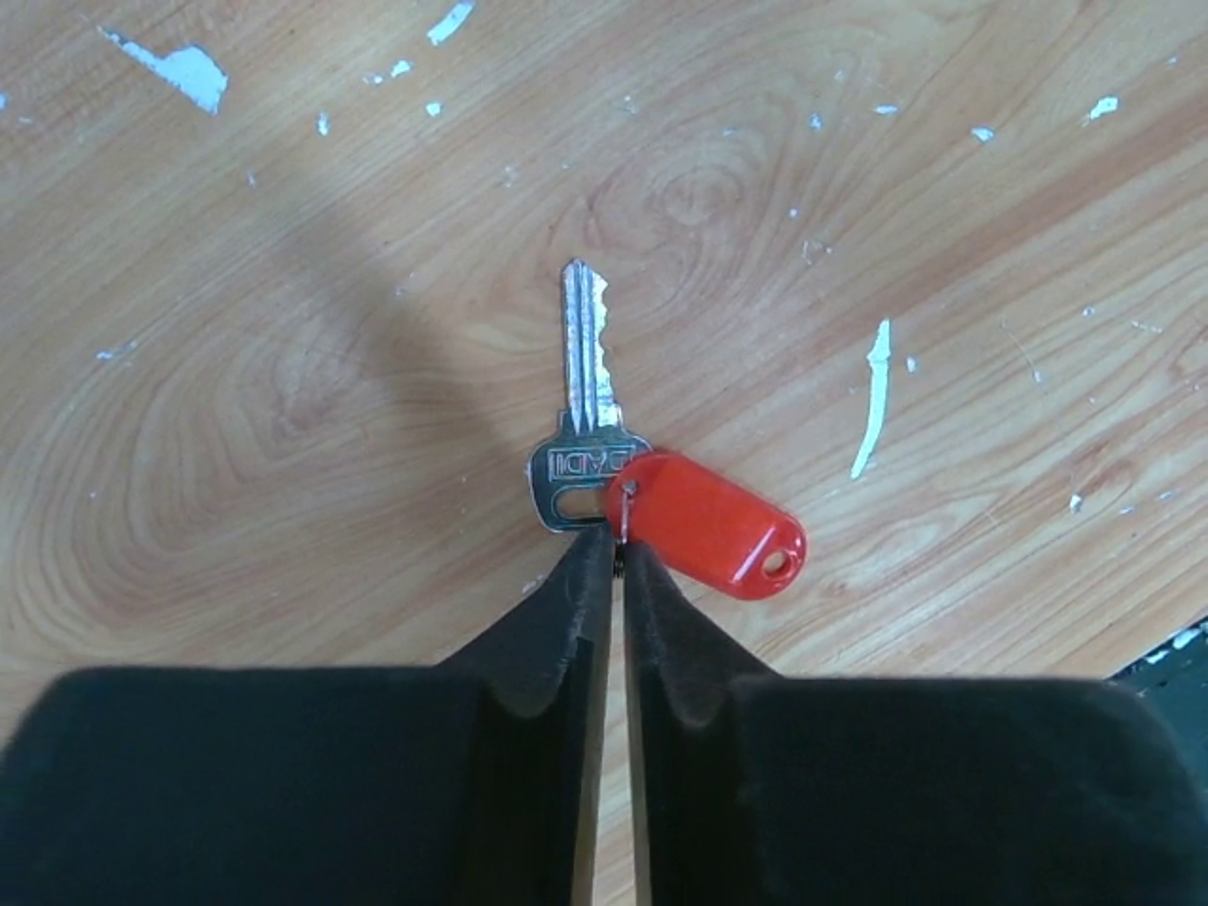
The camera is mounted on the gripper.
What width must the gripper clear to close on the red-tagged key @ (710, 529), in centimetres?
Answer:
approx. 2.1 cm
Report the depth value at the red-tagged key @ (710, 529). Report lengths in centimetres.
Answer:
approx. 15.1 cm
